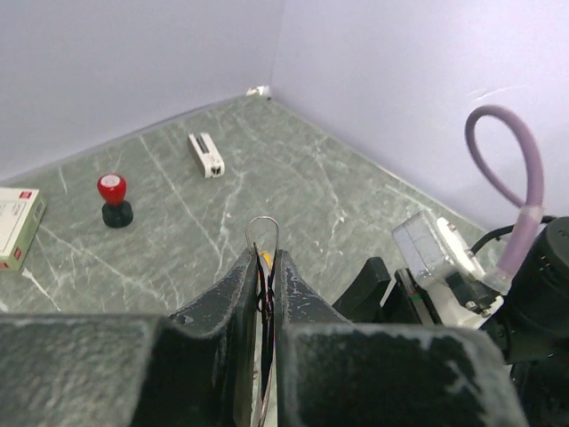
Question: Please report the distance between the lens and point column 308, row 239. [mm]
Answer: It's about 556 millimetres away.

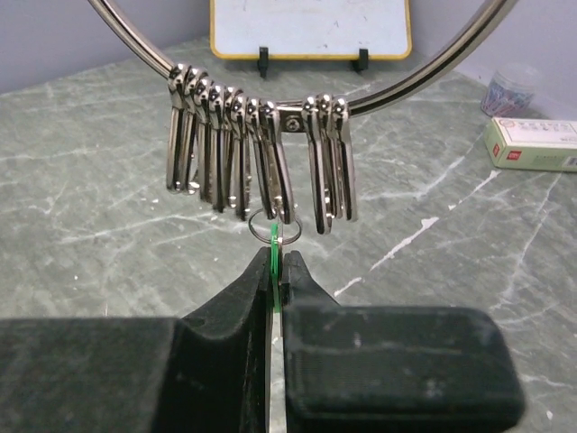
Question: Please report the distance between the lens and point column 246, row 302. [mm]
Answer: It's about 90 millimetres away.

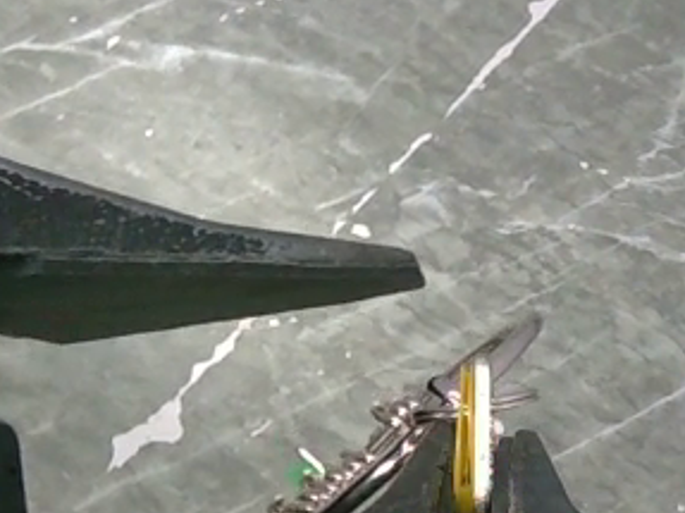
Question: Please report the distance between the lens and point column 156, row 29. [mm]
Answer: It's about 478 millimetres away.

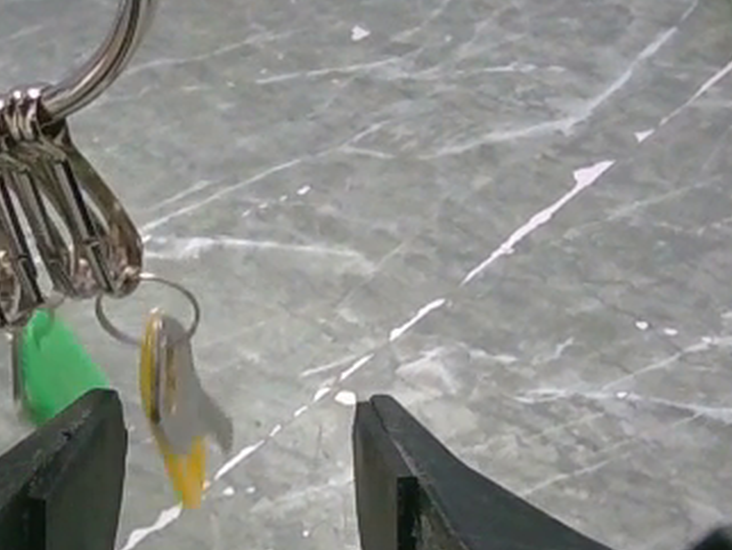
Question: Please report the distance between the lens and point column 464, row 220. [mm]
Answer: It's about 422 millimetres away.

